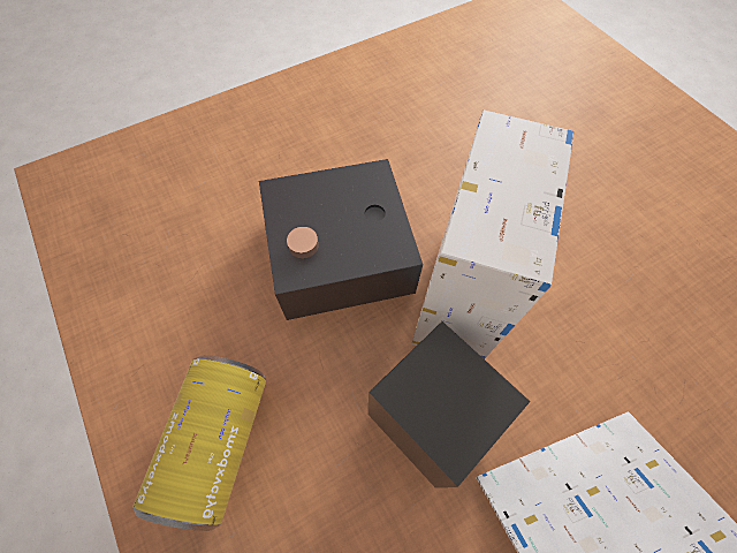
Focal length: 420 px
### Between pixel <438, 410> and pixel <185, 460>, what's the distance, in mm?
About 188 mm.

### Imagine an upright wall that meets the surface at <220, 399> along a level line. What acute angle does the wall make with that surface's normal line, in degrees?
About 21 deg.

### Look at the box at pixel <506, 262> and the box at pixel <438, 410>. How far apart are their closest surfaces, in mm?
About 8 mm.

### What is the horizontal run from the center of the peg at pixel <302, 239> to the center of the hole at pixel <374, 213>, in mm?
About 77 mm.

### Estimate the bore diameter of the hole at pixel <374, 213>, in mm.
About 20 mm.

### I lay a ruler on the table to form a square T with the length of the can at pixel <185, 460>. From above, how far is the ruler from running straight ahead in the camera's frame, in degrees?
About 78 deg.

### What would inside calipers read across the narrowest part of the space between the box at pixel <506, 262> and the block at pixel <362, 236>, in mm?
About 11 mm.

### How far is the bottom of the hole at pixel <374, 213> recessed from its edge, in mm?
About 4 mm.

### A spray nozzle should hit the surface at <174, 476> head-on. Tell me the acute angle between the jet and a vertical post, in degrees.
About 1 deg.

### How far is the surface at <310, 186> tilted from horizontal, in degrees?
About 0 deg.

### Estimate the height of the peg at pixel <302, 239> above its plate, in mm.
About 11 mm.

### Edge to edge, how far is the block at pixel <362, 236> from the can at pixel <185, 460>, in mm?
About 63 mm.

